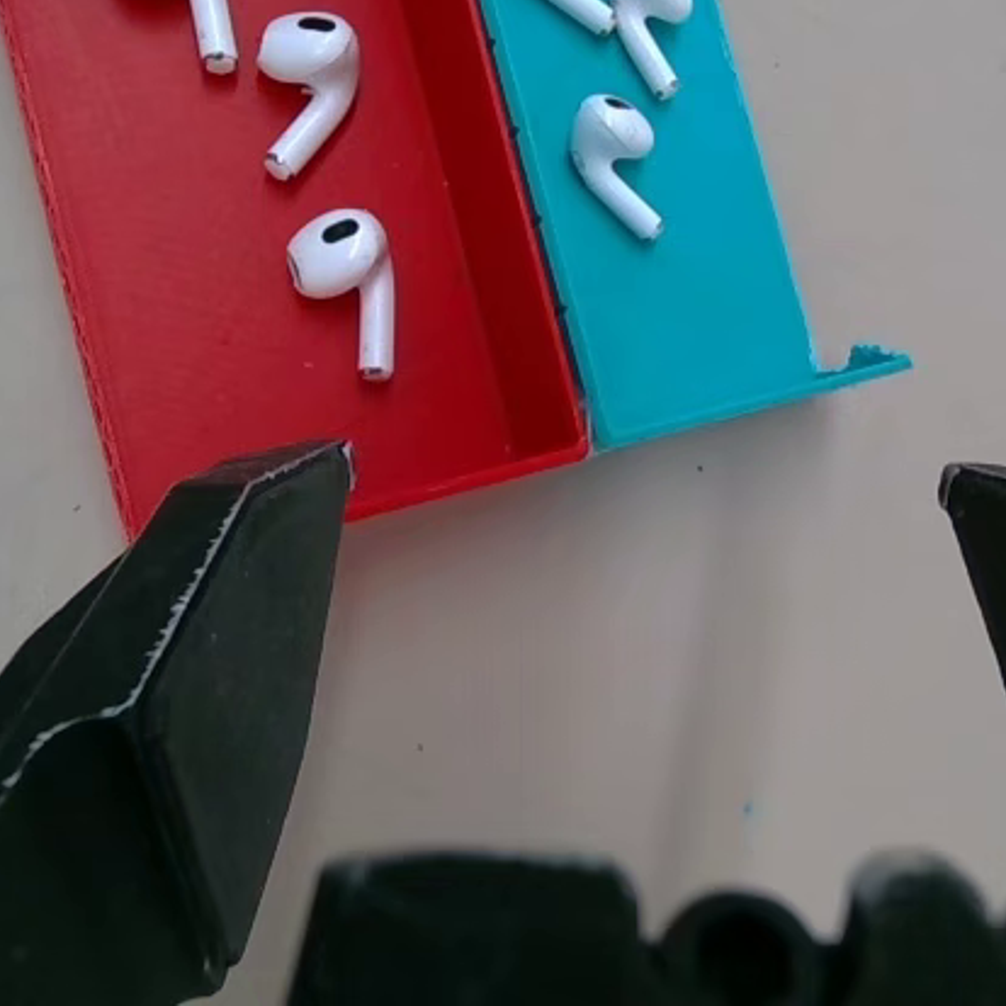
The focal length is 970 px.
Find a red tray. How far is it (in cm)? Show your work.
Pixel: (212, 363)
Opposite edges: (46, 207), (497, 94)
Size in the image = √((497 - 46)² + (207 - 94)²) = 465 px
Actual size ≈ 7.9 cm
Distance = focal length × actual size / size in the image = 970 × 7.9 / 465 = 16.5 cm
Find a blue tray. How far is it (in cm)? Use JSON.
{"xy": [686, 326], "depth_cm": 20.8}
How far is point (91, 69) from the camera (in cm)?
16.7
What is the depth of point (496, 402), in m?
0.188
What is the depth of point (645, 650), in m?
0.194
